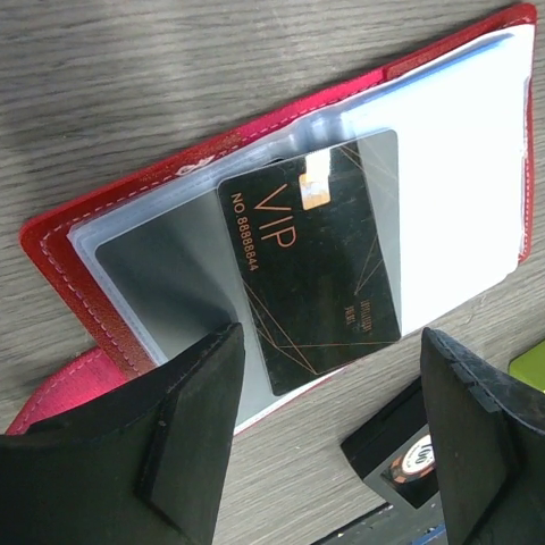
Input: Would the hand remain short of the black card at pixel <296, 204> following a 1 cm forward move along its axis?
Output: yep
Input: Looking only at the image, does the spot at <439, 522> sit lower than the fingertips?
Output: yep
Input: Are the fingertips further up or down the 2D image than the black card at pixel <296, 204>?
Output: down
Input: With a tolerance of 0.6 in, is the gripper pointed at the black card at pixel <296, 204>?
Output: nope
